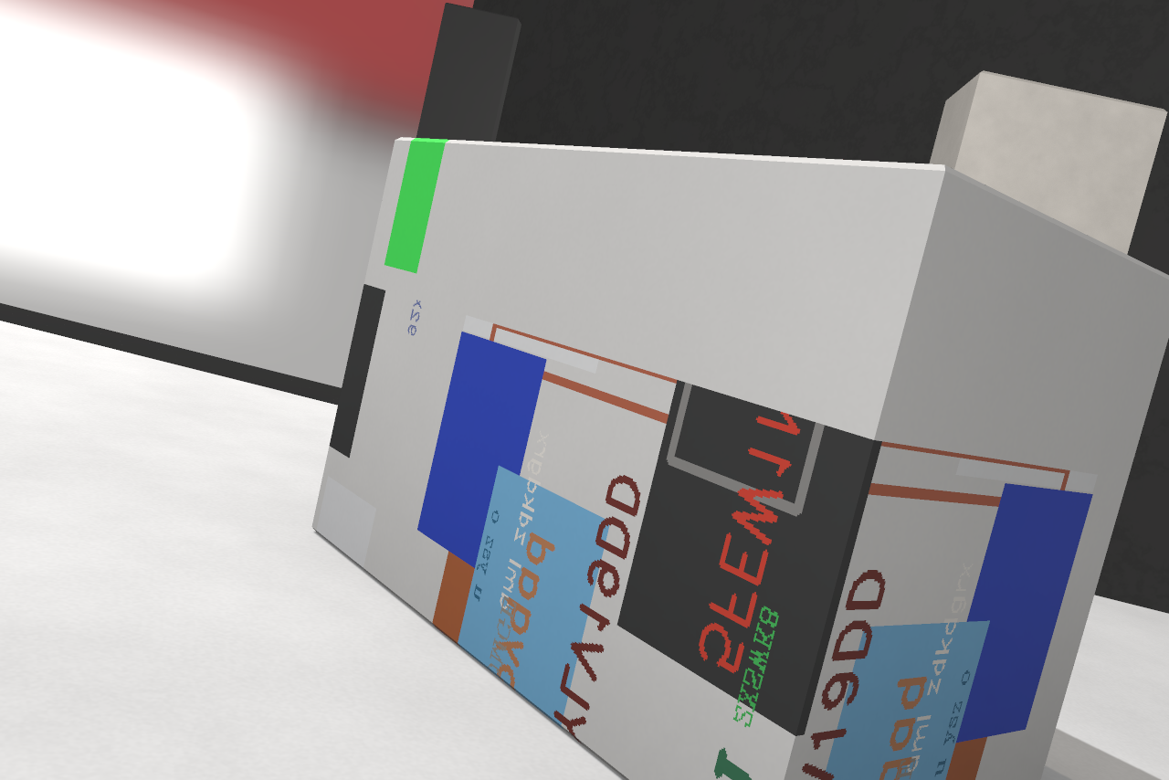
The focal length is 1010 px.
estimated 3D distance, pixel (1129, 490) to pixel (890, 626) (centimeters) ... 264.4
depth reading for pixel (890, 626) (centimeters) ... 11.5
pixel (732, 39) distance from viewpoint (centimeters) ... 367.3
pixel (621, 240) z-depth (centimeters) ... 13.9
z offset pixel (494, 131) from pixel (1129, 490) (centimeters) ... 77.4
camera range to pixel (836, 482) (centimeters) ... 10.8
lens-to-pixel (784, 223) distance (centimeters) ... 11.7
